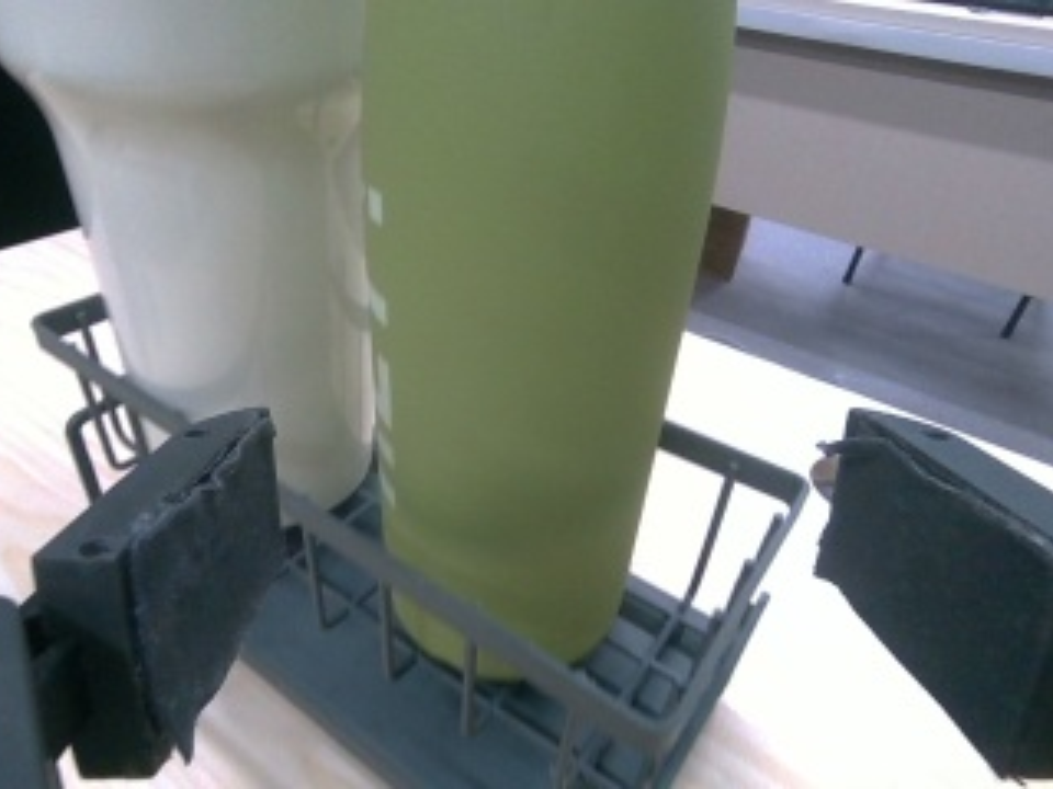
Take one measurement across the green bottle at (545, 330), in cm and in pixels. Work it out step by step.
Physical span ≈ 6.1 cm
Edge pixels: (376, 330), (679, 330)
Span in pixels = 679 − 376 = 303 px
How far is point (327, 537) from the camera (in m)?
0.171
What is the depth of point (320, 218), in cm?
18.5
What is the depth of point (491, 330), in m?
0.130
